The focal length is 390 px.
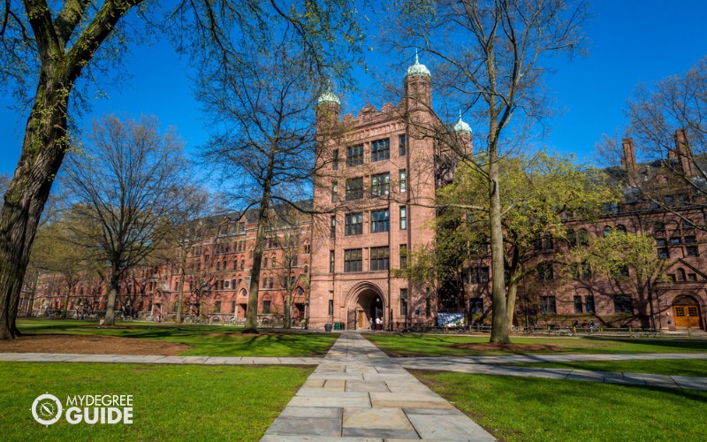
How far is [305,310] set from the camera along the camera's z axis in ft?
154

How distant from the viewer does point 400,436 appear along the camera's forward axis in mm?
3891

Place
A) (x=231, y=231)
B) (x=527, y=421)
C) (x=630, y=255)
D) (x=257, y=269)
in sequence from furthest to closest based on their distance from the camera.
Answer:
(x=231, y=231), (x=630, y=255), (x=257, y=269), (x=527, y=421)

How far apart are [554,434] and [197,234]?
130 feet

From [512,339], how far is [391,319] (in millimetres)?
15222

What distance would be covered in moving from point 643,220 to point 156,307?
2802 inches

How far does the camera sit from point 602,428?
4.35 m

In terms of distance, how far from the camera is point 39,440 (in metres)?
3.51

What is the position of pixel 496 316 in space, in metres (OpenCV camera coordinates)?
(5.74, 3.82, 15.55)

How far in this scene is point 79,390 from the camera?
5.50 metres

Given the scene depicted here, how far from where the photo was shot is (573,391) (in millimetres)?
6469

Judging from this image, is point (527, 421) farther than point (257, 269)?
No

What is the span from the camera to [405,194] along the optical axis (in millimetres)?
37281

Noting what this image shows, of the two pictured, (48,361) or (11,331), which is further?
(11,331)

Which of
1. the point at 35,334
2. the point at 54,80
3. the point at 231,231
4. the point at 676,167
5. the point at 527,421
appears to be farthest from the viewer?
the point at 231,231

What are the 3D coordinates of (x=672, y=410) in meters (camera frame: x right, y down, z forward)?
(4.36, 2.59, 5.29)

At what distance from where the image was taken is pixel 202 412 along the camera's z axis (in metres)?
4.61

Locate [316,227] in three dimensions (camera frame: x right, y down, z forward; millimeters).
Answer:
(-2080, 376, 21938)

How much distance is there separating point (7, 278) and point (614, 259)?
27432 mm

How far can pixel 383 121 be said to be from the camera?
39.9m

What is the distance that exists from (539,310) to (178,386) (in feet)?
128

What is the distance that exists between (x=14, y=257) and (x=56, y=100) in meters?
4.40
